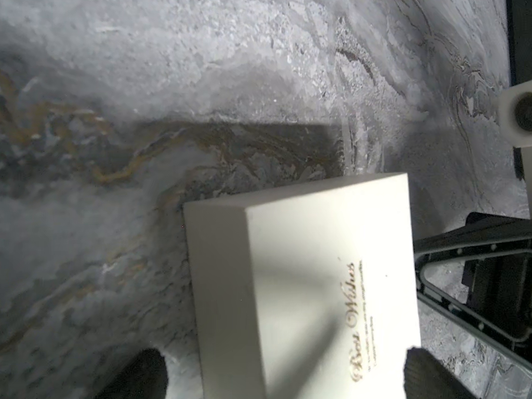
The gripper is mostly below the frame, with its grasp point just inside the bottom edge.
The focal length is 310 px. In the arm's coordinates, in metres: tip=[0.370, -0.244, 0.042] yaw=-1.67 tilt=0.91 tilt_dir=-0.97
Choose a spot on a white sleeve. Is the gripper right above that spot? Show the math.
White sleeve: at (304, 276)
Going straight down, the gripper lands at: (286, 368)
Gap right in the image ≈ 0.002 m
Gap up in the image ≈ 0.027 m
Image right, in the arm's axes = (cos(yaw), sin(yaw)) = (cos(-1.67), sin(-1.67)) = (-0.099, -0.995)
Image up, in the arm's axes = (-sin(yaw), cos(yaw)) = (0.995, -0.099)
Move = gap right · image right + gap up · image up = 0.002 · (-0.099, -0.995) + 0.027 · (0.995, -0.099) = (0.027, -0.005) m
Target = tip + move = (0.370, -0.244) + (0.027, -0.005) = (0.397, -0.249) m
Distance to move = √(0.027² + (-0.005)²) = 0.027 m
Lined up (within 0.02 m)? 0.027 ≥ 0.02, so no
